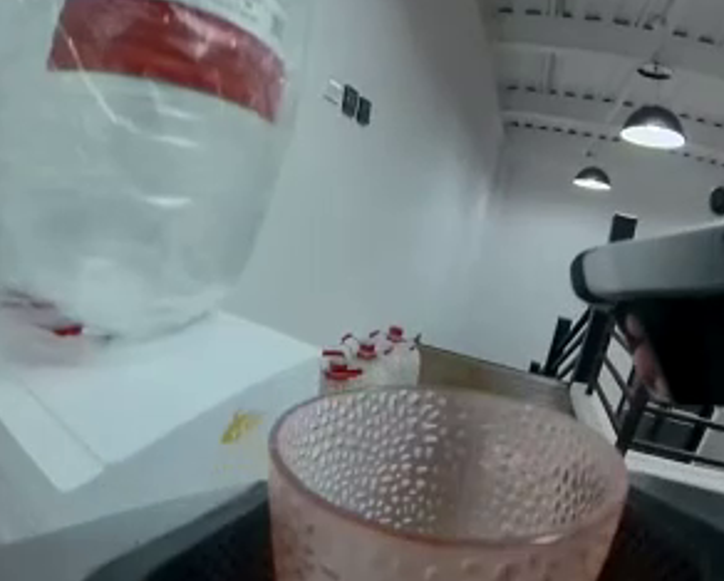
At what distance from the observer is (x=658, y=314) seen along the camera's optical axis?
16.3 centimetres

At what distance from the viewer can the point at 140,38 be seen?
19.8 centimetres

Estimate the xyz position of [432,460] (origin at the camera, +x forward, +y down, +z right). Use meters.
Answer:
(0.107, 0.052, 0.022)

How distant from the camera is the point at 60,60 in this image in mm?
169

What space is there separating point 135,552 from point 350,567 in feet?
0.126

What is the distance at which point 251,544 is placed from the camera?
7.2 cm

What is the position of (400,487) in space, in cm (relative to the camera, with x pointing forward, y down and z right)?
(10.6, 6.0, 1.2)

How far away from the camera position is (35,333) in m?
0.217

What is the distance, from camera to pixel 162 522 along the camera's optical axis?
0.061m

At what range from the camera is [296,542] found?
0.208ft

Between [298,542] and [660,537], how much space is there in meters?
0.073

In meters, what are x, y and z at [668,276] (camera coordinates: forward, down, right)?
(0.144, -0.007, 0.139)

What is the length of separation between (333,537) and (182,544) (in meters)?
0.028

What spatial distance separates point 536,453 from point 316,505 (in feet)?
0.237

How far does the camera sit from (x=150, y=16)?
197mm

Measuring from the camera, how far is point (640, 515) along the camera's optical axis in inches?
2.46

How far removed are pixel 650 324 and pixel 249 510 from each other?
20.1 cm

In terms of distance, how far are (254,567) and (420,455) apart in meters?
0.057
